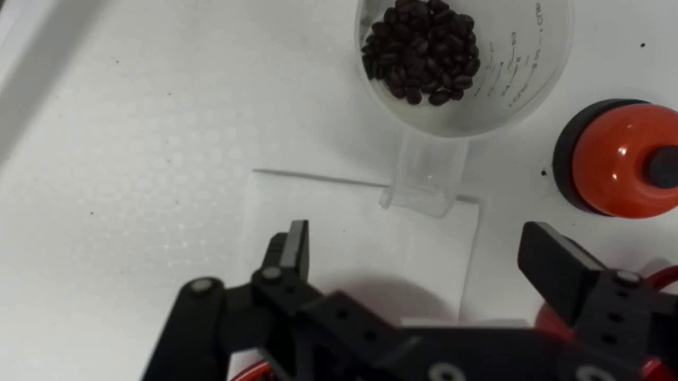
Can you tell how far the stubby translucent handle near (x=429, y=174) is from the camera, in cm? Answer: 24.1 cm.
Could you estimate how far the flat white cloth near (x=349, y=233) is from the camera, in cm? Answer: 25.0 cm.
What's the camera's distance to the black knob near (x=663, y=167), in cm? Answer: 20.0 cm.
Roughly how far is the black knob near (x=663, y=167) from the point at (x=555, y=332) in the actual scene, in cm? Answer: 11.5 cm.
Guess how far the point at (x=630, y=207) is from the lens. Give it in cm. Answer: 21.5 cm.
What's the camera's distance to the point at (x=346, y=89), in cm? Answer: 23.5 cm.
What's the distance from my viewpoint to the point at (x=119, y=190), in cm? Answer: 24.5 cm.
